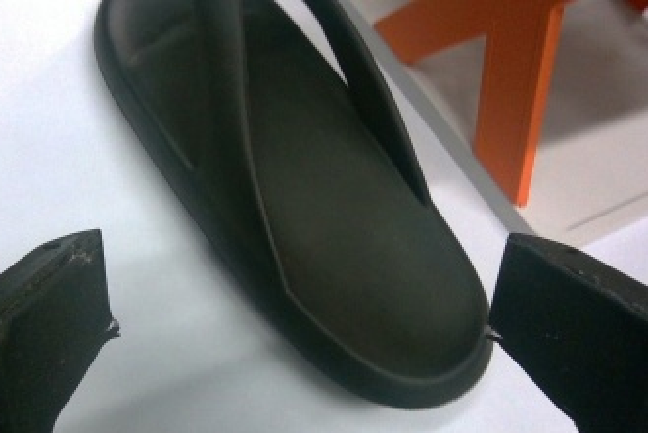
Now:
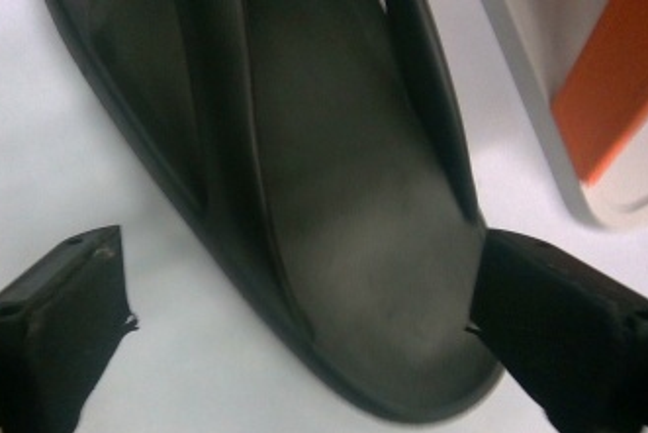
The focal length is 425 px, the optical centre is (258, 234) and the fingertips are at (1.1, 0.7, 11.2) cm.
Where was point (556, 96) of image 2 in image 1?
[475, 144]
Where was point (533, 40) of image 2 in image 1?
[450, 115]
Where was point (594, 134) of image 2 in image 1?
[508, 165]
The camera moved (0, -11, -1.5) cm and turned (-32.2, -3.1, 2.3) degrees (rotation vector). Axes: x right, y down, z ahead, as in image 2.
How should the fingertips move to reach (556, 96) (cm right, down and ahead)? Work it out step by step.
In image 1: (475, 144)
Lens distortion: small
Without the rotation = (475, 144) rotated by (32.2, 3.1, -2.3) degrees = (585, -206)
Shift in y = -206 − 96 = -302 px
Pixels from centre = -206 − 234 = -440 px
Depth = (focal length × move down − pixels from centre × move ahead) / shift = (425 × (-11) − (-440) × (-1.5)) / (-302) = (-4675 − 660) / (-302) = -5335 / (-302) = 17.7 cm
Right of the camera ≈ 12.6 cm
Down from the camera ≈ -5.8 cm
From the fingertips = (right, down, depth) − fingertips = (12.6, -5.8, 17.7) − (1.1, 0.7, 11.2) = (11.5, -6.5, 6.5) cm
Between the fingers? no
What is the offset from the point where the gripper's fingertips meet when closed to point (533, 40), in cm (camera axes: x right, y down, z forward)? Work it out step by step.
In image 1: (450, 115)
Lens distortion: small
Without the rotation = (450, 115) rotated by (32.2, 3.1, -2.3) degrees = (561, -263)
Shift in y = -263 − 40 = -303 px
Pixels from centre = -263 − 234 = -497 px
Depth = (focal length × move down − pixels from centre × move ahead) / shift = (425 × (-11) − (-497) × (-1.5)) / (-303) = (-4675 − 745.5) / (-303) = -5420.5 / (-303) = 17.9 cm
Right of the camera ≈ 11.7 cm
Down from the camera ≈ -8.3 cm
From the fingertips = (right, down, depth) − fingertips = (11.7, -8.3, 17.9) − (1.1, 0.7, 11.2) = (10.6, -9.0, 6.7) cm
Between the fingers? no
